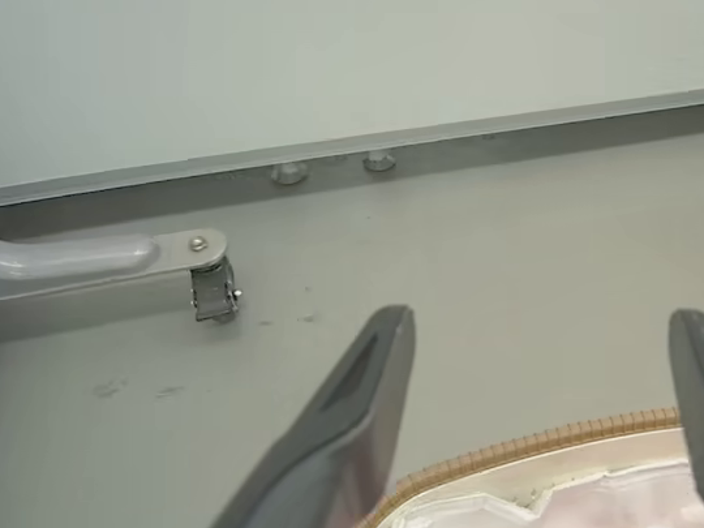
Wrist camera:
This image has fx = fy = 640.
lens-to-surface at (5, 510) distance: 0.552 m.
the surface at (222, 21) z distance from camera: 0.597 m.
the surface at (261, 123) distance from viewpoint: 0.672 m.
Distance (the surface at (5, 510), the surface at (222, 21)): 0.430 m.
